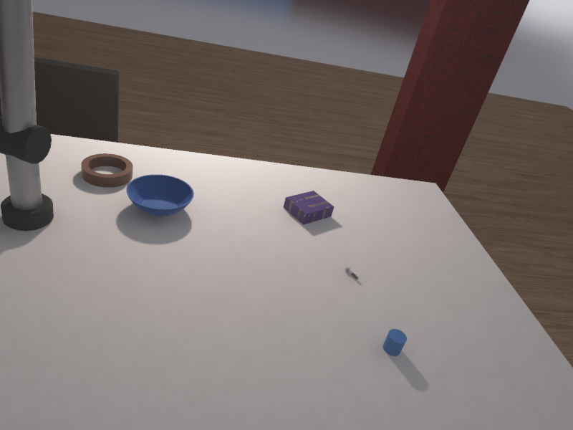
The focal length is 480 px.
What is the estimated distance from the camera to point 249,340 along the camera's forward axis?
0.723m

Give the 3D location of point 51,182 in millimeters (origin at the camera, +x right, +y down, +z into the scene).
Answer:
(-471, -65, 955)

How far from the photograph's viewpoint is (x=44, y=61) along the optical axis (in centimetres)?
178.6

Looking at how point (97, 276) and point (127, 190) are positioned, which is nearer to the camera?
point (97, 276)

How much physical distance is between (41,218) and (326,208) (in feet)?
1.822

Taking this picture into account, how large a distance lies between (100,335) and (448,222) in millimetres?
826

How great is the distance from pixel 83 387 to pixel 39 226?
34.4 cm

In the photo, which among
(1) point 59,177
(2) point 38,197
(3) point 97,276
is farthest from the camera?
(1) point 59,177

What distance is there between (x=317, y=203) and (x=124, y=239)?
0.411 metres

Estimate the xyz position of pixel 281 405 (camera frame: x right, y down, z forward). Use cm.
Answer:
(-0.7, 25.5, 64.1)

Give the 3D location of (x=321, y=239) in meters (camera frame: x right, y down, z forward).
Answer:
(0.073, 0.051, 0.984)

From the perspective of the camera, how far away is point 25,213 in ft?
2.642

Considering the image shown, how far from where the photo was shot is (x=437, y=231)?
1108mm

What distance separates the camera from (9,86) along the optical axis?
0.700 metres

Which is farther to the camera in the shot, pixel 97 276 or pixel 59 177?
pixel 59 177

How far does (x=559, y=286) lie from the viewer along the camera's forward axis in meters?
2.583

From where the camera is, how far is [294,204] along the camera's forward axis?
3.359 ft

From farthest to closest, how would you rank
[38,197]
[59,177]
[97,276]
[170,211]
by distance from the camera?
[59,177], [170,211], [38,197], [97,276]

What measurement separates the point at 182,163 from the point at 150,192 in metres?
0.167

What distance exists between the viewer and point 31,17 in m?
0.677

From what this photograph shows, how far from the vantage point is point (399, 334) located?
0.757 metres

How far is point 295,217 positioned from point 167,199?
0.272 meters
